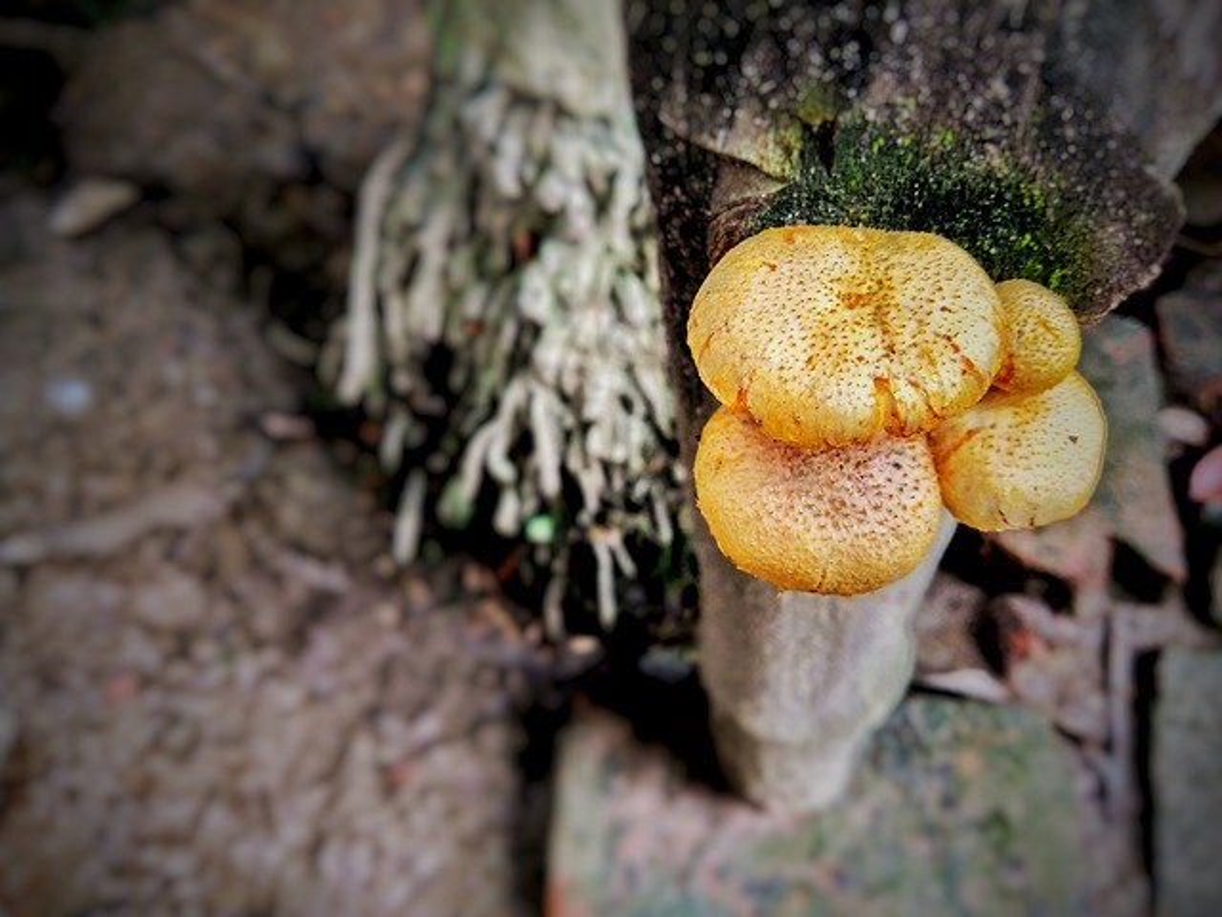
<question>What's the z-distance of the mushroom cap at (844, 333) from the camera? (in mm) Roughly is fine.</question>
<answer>It's about 253 mm away.</answer>
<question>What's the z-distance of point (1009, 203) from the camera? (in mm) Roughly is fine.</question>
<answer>It's about 267 mm away.</answer>
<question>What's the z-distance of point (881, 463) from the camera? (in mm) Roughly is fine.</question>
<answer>It's about 270 mm away.</answer>
